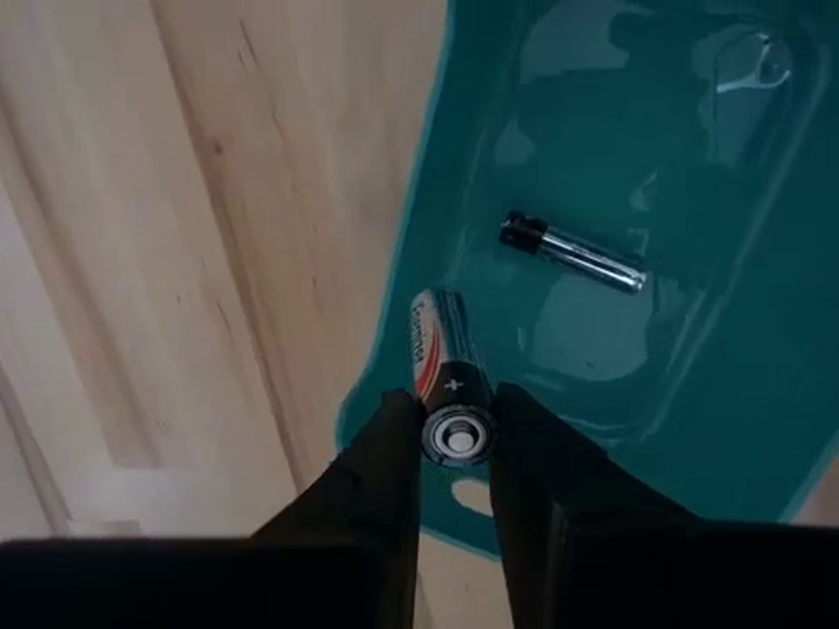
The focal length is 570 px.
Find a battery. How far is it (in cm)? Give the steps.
Location: (450, 376)
Opposite edges: (415, 382), (485, 373)
Span in pixels = √((485 - 415)² + (382 - 373)²) = 71 px
True span ≈ 1.2 cm
Depth = focal length × true span / span in pixels = 570 × 1.2 / 71 = 9.6 cm
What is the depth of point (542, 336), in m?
0.180
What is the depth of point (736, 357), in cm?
15.0
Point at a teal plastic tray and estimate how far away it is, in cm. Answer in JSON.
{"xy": [710, 130], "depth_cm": 14.9}
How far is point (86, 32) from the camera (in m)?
0.195
